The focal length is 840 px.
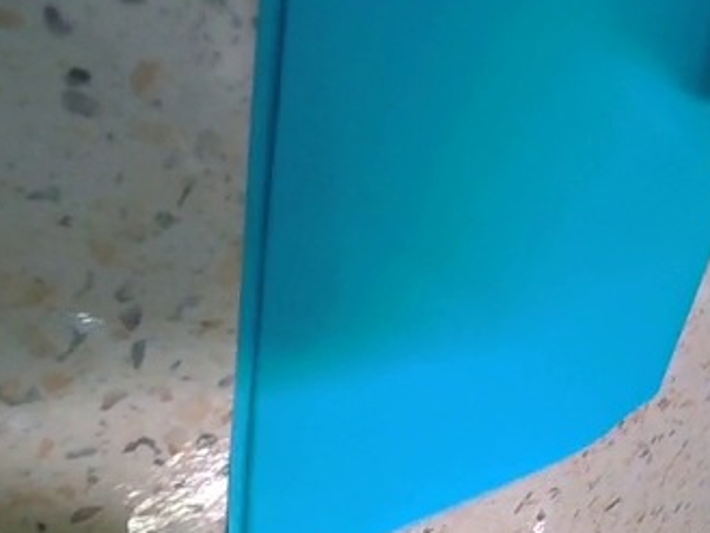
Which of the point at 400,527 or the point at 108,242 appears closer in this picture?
the point at 108,242

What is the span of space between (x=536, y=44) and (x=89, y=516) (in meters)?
0.068

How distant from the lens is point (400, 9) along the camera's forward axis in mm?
79

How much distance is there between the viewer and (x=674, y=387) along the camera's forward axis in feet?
0.566

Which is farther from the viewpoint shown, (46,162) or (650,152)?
(650,152)

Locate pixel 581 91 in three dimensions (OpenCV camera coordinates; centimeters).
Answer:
(2.7, -2.1, 10.2)

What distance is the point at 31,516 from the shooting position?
0.080 metres

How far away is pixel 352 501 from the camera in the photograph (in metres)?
0.113

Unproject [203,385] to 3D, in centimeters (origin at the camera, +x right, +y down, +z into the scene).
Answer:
(-1.5, 1.2, 8.6)

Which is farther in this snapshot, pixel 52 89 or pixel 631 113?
pixel 631 113

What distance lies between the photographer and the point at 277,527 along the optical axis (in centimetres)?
10.5

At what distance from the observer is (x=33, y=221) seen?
0.066m

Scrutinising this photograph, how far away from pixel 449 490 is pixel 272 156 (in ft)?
0.239

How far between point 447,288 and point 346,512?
0.115 feet

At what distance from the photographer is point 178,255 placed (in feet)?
0.250

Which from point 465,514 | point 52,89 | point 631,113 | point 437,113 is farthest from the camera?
point 465,514

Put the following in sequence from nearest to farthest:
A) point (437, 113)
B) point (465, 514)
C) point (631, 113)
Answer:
point (437, 113) → point (631, 113) → point (465, 514)

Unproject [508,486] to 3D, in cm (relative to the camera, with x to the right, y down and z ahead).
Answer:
(2.7, 3.9, 14.4)

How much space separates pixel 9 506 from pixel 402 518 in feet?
0.208

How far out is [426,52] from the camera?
0.274 feet

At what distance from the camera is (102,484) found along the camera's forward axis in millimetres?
83

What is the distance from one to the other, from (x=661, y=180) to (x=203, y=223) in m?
0.077

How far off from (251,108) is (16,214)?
0.069 feet
